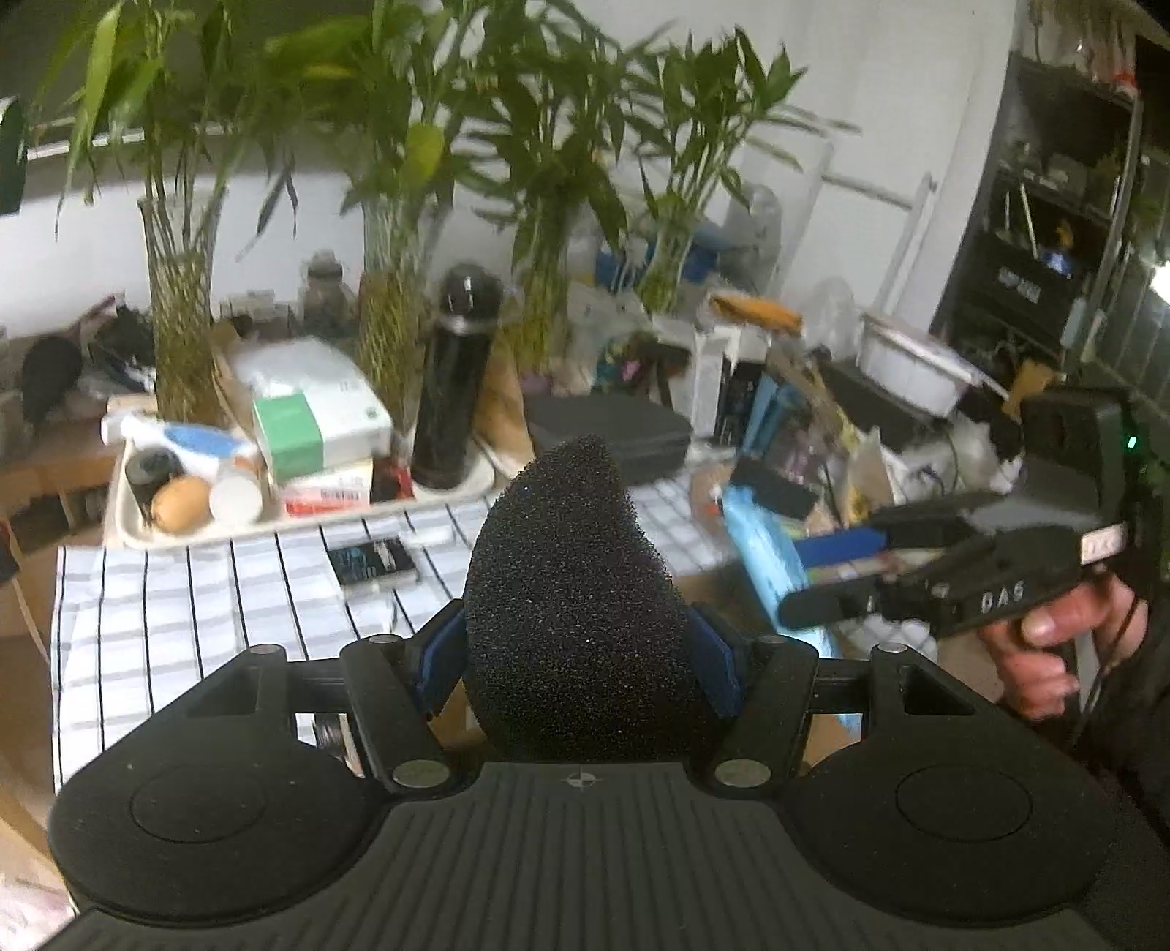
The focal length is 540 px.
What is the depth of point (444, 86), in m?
0.421
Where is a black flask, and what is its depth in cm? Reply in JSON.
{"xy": [469, 292], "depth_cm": 48.0}
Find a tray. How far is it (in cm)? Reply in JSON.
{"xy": [481, 477], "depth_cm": 61.8}
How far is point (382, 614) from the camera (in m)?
0.430
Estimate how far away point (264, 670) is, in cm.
8.0
